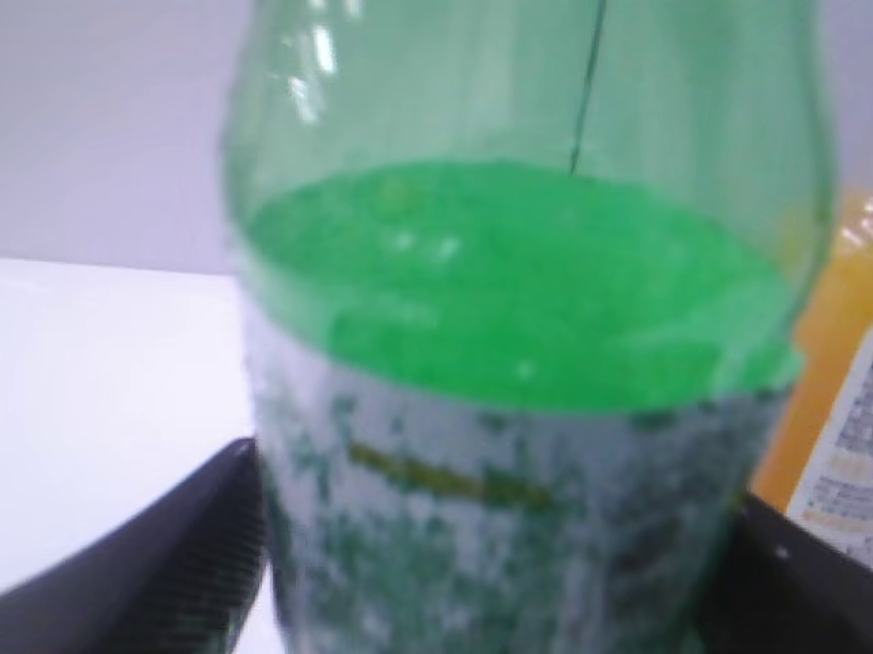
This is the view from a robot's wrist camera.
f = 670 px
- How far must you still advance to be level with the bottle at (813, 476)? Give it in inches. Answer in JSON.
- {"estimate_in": 1.1}
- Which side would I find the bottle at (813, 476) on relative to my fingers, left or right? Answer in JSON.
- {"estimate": "right"}
